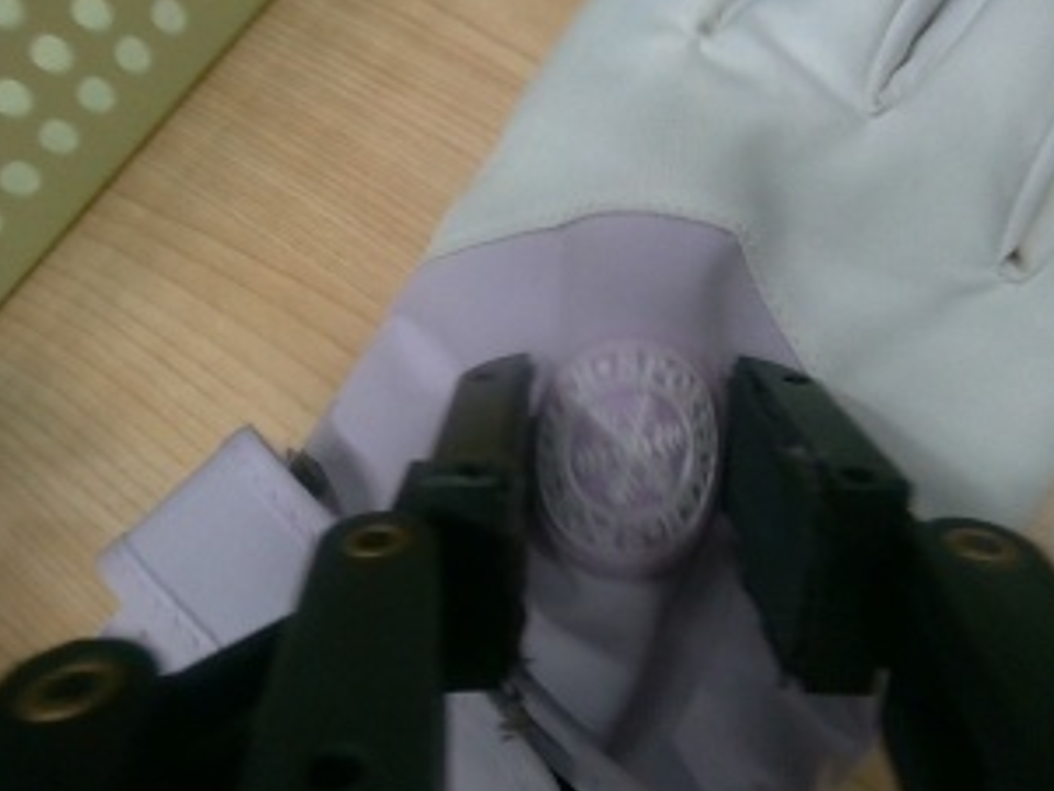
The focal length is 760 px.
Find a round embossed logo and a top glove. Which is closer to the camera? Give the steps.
Round embossed logo: pixel (628, 449), depth ≈ 9.5 cm
Top glove: pixel (866, 197), depth ≈ 13.4 cm
Depths: 9.5 < 13.4
Answer: round embossed logo
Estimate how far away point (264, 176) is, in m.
0.214
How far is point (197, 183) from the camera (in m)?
0.217
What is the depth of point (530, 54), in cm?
21.1
